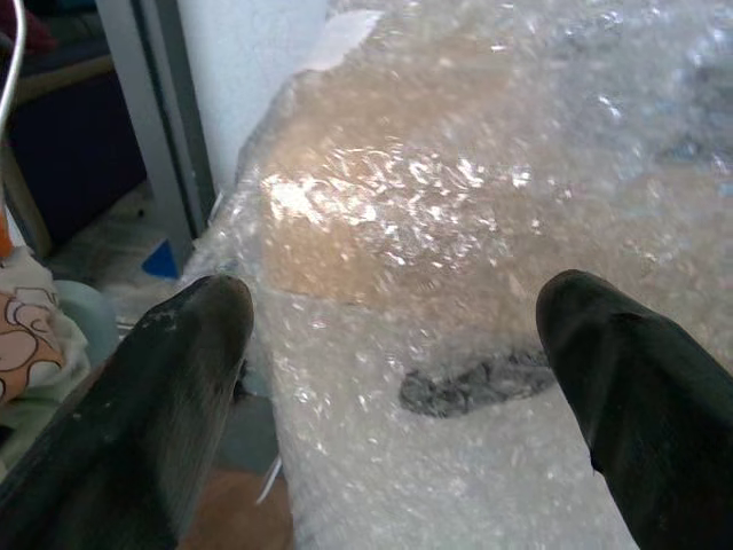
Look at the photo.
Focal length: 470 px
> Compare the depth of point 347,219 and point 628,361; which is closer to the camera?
point 628,361
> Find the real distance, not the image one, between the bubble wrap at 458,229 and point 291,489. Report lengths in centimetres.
15.8
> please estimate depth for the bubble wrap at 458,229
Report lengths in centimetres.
12.2
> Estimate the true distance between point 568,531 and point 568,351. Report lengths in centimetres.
11.1
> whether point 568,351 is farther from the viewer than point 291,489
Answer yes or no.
no
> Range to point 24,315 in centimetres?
32.4
